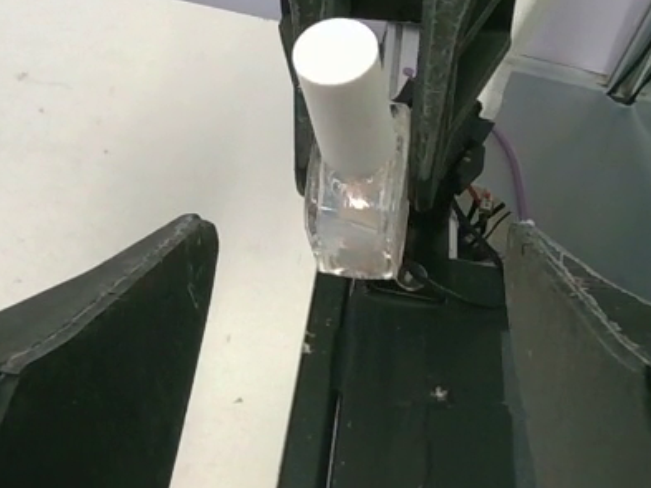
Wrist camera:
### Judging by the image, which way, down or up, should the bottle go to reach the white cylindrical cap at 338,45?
up

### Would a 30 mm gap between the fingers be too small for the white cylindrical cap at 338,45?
no

